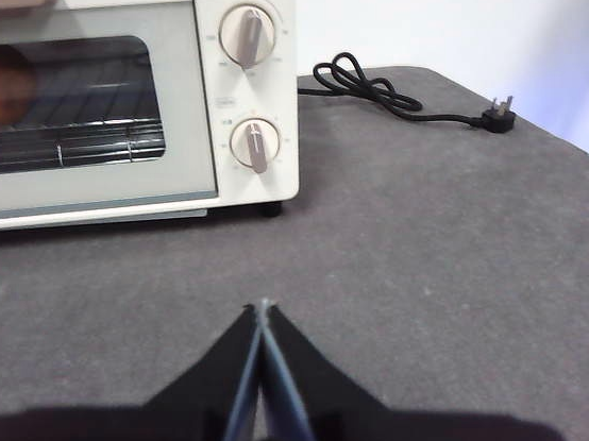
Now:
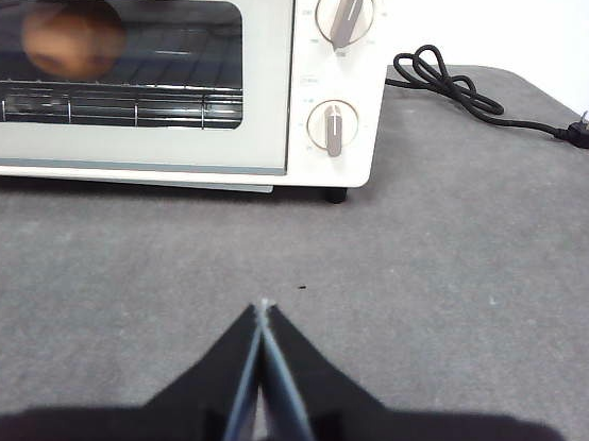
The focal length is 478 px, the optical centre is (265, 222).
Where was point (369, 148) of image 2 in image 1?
[294, 160]
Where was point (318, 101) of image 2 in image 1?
[237, 121]
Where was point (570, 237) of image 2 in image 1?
[493, 219]
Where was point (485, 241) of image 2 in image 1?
[416, 234]
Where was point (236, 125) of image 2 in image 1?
[162, 154]
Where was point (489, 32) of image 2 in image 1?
[401, 33]
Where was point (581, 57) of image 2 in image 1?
[488, 47]
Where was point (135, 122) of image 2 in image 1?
[60, 163]
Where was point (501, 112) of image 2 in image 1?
[419, 108]
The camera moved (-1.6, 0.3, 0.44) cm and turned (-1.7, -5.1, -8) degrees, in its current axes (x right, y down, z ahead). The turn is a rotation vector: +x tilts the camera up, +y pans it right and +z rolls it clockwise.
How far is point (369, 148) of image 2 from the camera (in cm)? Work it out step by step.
Same point in image 1: (294, 160)
Lens distortion: small
With the camera's turn undone = (294, 160) rotated by (1.7, 5.1, 8) degrees = (347, 153)
Shift in x = 347 − 369 = -22 px
Pixels from centre = 347 − 265 = 82 px
Depth = (focal length × move right − pixels from centre × move ahead) ÷ shift = (478 × (-1.6) − 82 × 0.44) ÷ (-22) = (-764.8 − 36.08) ÷ (-22) = -800.88 ÷ (-22) = 36.4 cm
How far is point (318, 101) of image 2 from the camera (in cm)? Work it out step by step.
Same point in image 1: (237, 121)
Lens distortion: small
With the camera's turn undone = (237, 121) rotated by (1.7, 5.1, 8) degrees = (295, 106)
Shift in x = 295 − 318 = -23 px
Pixels from centre = 295 − 265 = 30 px
Depth = (focal length × move right − pixels from centre × move ahead) ÷ shift = (478 × (-1.6) − 30 × 0.44) ÷ (-23) = (-764.8 − 13.2) ÷ (-23) = -778 ÷ (-23) = 33.8 cm
